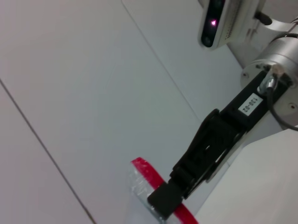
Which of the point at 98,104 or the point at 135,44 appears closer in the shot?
the point at 98,104

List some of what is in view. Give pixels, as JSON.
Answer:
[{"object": "zipper", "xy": [146, 170]}]

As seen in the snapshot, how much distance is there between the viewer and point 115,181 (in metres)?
0.474

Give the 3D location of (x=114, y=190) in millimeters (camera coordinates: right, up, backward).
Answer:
(-52, -128, -467)

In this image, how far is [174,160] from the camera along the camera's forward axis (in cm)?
57.6

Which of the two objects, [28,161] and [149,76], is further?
[149,76]

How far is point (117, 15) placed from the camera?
62.6 cm

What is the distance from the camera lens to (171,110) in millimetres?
627

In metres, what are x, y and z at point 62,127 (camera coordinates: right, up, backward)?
(-0.133, -0.023, -0.452)

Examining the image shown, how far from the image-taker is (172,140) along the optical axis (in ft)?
1.951

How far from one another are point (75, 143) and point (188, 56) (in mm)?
409

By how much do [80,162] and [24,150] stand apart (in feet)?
0.285

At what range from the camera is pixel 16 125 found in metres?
0.412

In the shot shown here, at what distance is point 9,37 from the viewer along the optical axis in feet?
1.490

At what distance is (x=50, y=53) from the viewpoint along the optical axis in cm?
48.9

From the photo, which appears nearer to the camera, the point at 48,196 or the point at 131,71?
the point at 48,196

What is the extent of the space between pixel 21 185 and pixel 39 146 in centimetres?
6.0

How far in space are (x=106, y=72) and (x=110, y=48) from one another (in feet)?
0.194
